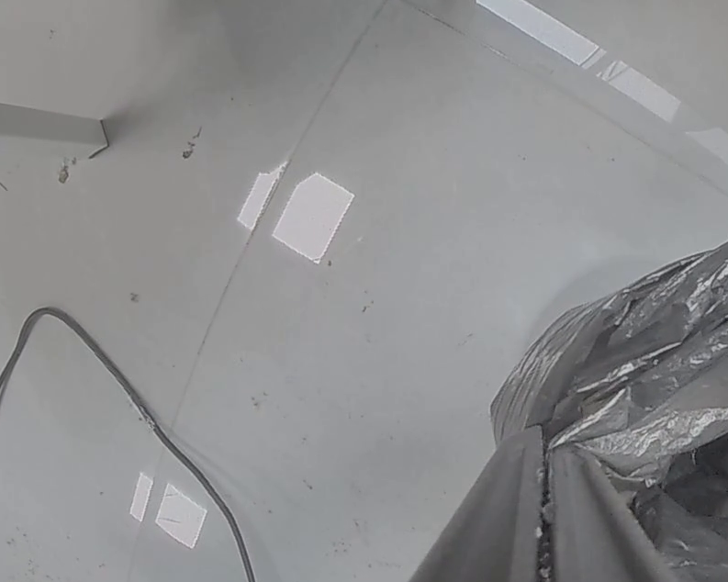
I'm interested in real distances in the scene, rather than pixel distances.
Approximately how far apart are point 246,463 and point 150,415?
3.76 inches

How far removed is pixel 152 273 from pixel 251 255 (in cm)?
9.2

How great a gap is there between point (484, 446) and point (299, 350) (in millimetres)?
166

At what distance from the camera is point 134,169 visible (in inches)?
15.48

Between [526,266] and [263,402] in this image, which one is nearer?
[526,266]

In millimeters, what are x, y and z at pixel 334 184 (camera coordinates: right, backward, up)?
(-24, -361, 78)

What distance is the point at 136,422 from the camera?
0.44 metres

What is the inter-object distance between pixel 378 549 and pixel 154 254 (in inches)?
12.33

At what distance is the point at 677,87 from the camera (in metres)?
0.29

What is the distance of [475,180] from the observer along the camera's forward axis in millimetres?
338

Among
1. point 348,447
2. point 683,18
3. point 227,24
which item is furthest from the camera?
point 348,447

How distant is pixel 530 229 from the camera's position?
1.106 ft

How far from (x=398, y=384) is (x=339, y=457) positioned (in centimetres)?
8.6

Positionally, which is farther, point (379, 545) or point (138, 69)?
point (379, 545)

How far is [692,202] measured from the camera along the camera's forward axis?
1.000ft

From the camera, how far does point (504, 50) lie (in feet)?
1.02

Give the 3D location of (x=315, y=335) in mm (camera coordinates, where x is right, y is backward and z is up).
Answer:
(-38, -388, -35)

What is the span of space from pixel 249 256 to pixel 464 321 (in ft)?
0.57

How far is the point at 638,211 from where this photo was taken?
0.32 meters

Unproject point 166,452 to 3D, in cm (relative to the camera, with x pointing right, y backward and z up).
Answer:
(-18.3, -44.3, -14.6)

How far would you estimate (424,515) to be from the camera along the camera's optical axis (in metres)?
0.41

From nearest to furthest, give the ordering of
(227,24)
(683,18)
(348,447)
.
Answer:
(683,18)
(227,24)
(348,447)

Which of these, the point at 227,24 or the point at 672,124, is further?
the point at 227,24
